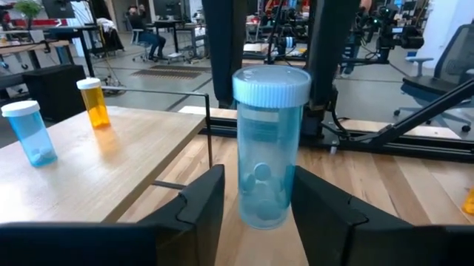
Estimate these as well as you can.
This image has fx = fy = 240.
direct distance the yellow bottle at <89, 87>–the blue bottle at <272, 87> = 11.7 inches.
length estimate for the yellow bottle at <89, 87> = 2.6 inches.
